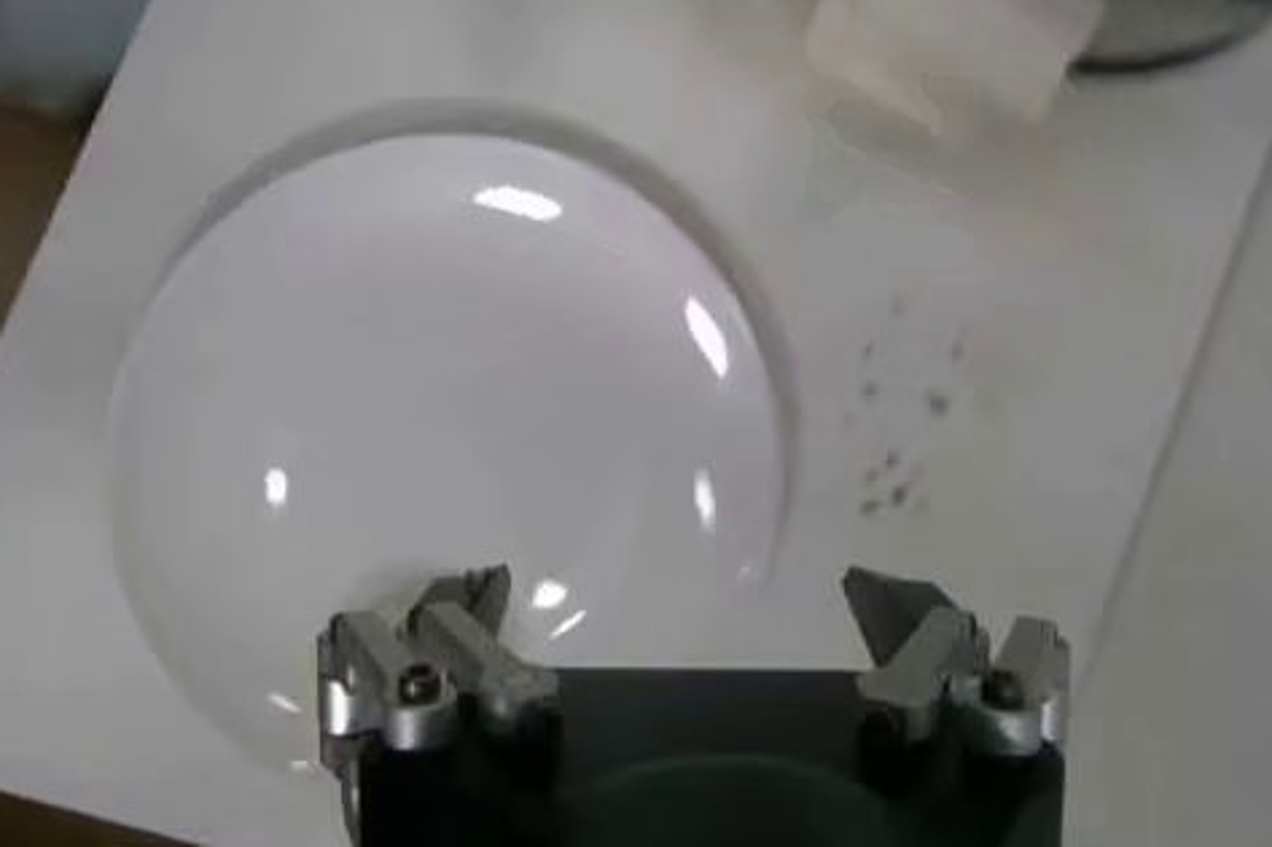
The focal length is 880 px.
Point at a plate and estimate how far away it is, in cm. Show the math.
Position in the image: (447, 383)
Edges: (114, 519), (754, 338)
Size in pixels = √((754 − 114)² + (519 − 338)²) = 665 px
True size ≈ 31.3 cm
Distance = focal length × true size / size in pixels = 880 × 31.3 / 665 = 41.4 cm
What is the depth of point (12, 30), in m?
0.848
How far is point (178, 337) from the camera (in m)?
0.398
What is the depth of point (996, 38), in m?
0.281
